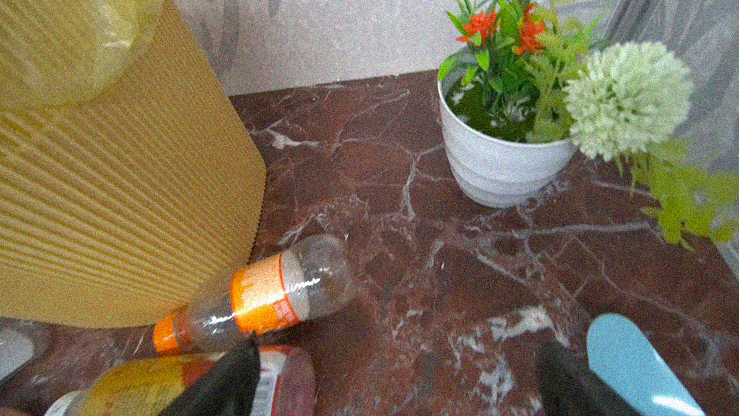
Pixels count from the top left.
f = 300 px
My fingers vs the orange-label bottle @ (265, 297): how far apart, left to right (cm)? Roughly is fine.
left by 10 centimeters
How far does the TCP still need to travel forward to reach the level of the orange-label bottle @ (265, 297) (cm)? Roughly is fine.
11 centimeters
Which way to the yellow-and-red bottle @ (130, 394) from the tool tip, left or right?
left
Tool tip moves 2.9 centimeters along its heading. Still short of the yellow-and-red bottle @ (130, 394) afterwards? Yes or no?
yes
